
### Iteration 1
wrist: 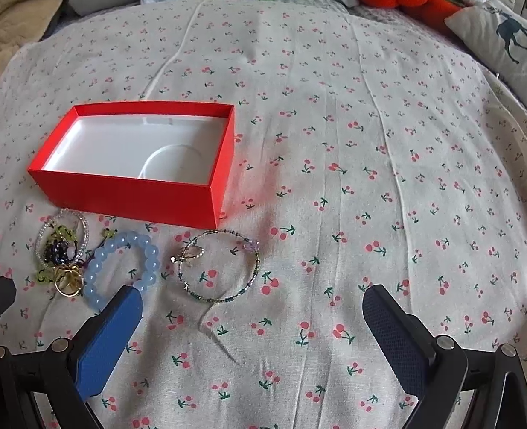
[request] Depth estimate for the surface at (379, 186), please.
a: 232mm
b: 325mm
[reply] a: 232mm
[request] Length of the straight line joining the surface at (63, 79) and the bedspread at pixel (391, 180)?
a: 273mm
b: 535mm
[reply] b: 535mm
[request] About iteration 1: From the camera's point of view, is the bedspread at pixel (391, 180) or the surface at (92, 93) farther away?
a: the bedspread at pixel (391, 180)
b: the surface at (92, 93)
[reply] b: the surface at (92, 93)
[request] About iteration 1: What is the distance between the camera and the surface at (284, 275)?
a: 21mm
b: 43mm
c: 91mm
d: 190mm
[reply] d: 190mm

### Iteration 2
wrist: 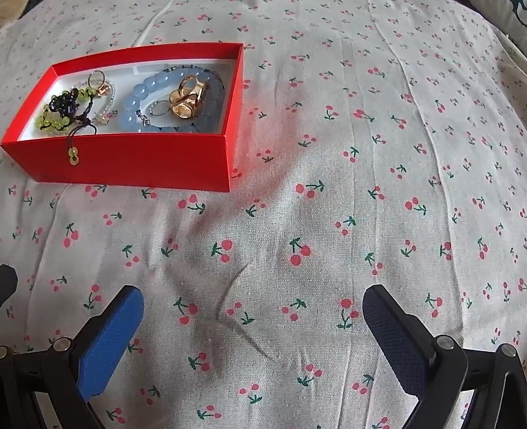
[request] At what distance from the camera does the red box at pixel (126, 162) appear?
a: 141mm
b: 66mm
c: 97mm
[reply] a: 141mm
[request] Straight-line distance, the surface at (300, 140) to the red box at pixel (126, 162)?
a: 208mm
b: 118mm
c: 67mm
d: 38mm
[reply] b: 118mm
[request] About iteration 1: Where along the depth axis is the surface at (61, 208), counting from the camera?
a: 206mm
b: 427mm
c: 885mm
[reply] a: 206mm
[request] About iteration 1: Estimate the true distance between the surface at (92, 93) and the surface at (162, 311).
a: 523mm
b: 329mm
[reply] b: 329mm
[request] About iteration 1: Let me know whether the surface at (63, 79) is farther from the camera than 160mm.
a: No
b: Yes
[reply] b: Yes
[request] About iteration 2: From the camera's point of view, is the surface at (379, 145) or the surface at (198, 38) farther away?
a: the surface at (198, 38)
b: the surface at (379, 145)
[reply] a: the surface at (198, 38)
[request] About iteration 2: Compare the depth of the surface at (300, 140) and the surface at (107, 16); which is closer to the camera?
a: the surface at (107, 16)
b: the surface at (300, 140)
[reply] b: the surface at (300, 140)
